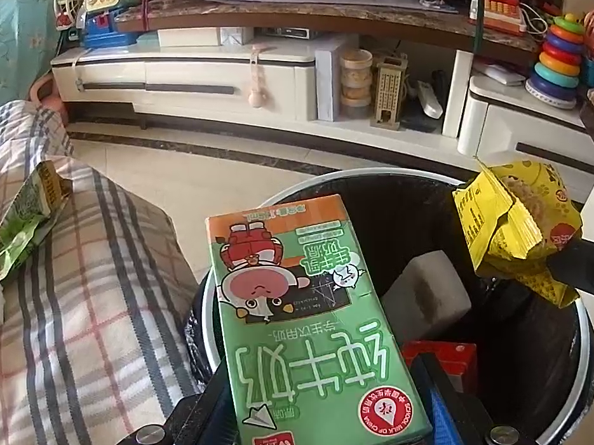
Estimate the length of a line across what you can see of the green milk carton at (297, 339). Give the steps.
Physical size ≈ 4.3 cm
Endpoints: (225, 353), (386, 323)
Size in pixels = sqrt((386 - 225)^2 + (353 - 323)^2) = 164 px
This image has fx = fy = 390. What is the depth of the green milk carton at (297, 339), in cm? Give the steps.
Distance = focal length * physical size / size in pixels = 390 * 4.3 / 164 = 10.2 cm
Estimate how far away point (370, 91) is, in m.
1.019
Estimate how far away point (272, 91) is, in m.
1.030
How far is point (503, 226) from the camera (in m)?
0.132
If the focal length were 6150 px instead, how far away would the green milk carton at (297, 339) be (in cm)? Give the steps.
Distance = focal length * physical size / size in pixels = 6150 * 4.3 / 164 = 161.2 cm
